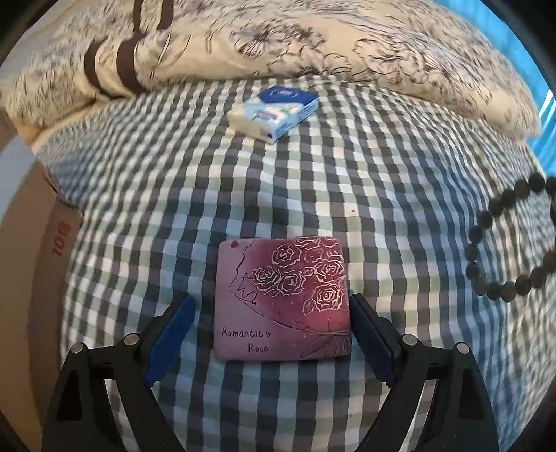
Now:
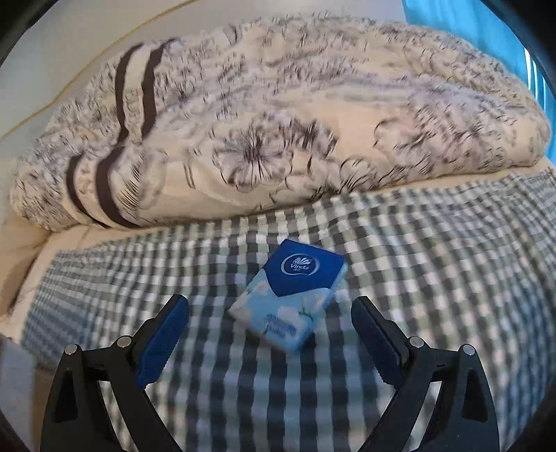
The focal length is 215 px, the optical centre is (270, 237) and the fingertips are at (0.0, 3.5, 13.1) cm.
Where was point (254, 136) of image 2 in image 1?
[263, 29]
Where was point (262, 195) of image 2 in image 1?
[261, 64]
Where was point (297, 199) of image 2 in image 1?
[288, 72]
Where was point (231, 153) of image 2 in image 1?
[245, 35]
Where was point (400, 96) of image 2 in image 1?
[385, 31]
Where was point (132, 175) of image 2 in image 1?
[157, 45]
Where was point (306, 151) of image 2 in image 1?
[300, 42]
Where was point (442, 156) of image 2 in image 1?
[410, 76]
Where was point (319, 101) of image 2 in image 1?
[318, 19]
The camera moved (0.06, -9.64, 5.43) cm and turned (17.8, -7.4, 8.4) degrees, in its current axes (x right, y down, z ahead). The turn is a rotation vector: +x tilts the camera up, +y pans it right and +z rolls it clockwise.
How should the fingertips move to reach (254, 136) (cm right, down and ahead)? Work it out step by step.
Match in image 1: (263, 29)
Lens distortion: too large to triangulate
Depth ≈ 18.9 cm
Right of the camera ≈ -1.5 cm
Down from the camera ≈ -9.7 cm
Offset = (right, down, depth) - fingertips = (-1.5, -9.7, 18.9) - (0.0, 3.5, 13.1) = (-1.5, -13.2, 5.8) cm
Is that point where the fingertips would close? no
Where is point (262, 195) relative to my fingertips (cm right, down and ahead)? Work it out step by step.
Match in image 1: (261, 64)
Lens distortion: too large to triangulate
Depth ≈ 19.2 cm
Right of the camera = (x - centre x) × depth / focal length = (262 - 270) × 19.2 / 215 = -0.7 cm
Down from the camera = (y - centre y) × depth / focal length = (195 - 237) × 19.2 / 215 = -3.8 cm
Offset = (right, down, depth) - fingertips = (-0.7, -3.8, 19.2) - (0.0, 3.5, 13.1) = (-0.7, -7.3, 6.1) cm
Is that point where the fingertips would close? no
